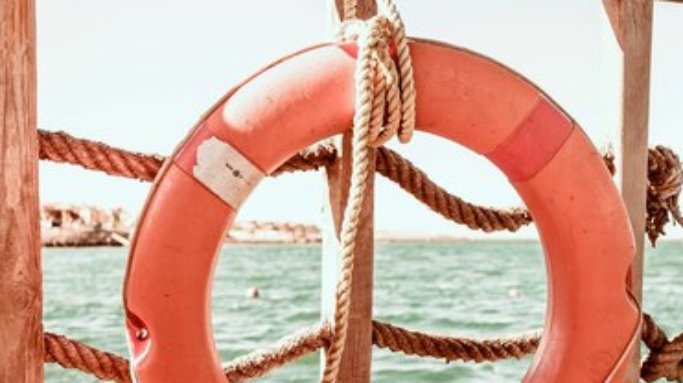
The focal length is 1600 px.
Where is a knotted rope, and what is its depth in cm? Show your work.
Position in the image: (665, 194)
Endpoints: (654, 245), (659, 146)
Apparent span = sqrt((659 - 654)^2 + (245 - 146)^2) = 99 px
True span ≈ 16.8 cm
Distance from the camera = focal length * true span / apparent span = 1600 * 16.8 / 99 = 271.5 cm
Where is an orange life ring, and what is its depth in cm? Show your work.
Position in the image: (549, 380)
Endpoints: (129, 321), (626, 280)
Apparent span = sqrt((626 - 129)^2 + (321 - 280)^2) = 499 px
True span ≈ 70.9 cm
Distance from the camera = focal length * true span / apparent span = 1600 * 70.9 / 499 = 227.3 cm
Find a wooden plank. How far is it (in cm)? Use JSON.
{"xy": [361, 310], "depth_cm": 243.2}
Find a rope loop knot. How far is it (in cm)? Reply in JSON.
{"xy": [376, 52], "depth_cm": 217.5}
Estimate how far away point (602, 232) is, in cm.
234.8
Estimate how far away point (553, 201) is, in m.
2.328
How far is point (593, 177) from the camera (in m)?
2.337
